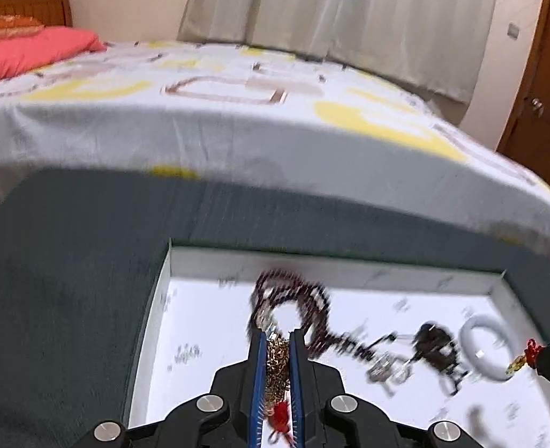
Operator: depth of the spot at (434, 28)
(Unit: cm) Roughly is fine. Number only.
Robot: 143
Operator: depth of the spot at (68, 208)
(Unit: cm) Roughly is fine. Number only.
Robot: 33
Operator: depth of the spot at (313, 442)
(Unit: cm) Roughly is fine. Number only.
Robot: 6
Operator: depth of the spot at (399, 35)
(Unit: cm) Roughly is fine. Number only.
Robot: 148
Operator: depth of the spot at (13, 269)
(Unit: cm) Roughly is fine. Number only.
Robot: 22
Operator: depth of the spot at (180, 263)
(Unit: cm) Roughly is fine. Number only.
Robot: 25
